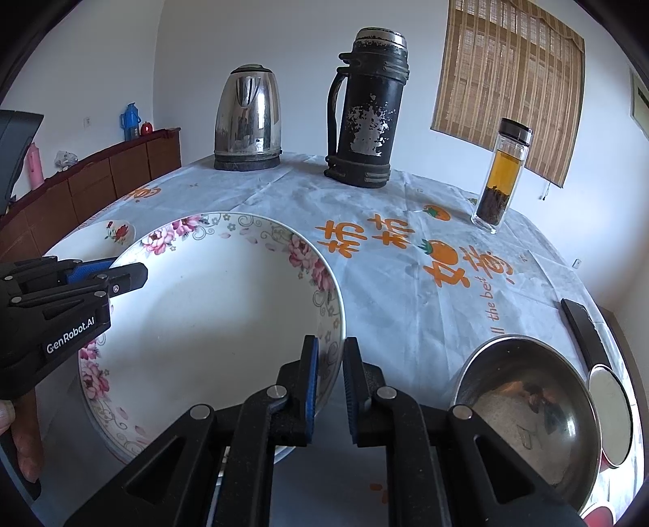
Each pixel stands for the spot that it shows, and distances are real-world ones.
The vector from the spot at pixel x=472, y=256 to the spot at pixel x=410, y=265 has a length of 118 mm.
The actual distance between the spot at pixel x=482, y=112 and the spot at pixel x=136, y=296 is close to 1935 mm.
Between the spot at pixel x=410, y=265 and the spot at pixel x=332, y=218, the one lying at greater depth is the spot at pixel x=332, y=218.
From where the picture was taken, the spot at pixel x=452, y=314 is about 212 mm away.
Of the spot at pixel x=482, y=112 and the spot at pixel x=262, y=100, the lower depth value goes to the spot at pixel x=262, y=100.
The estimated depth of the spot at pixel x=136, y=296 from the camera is 148 mm.
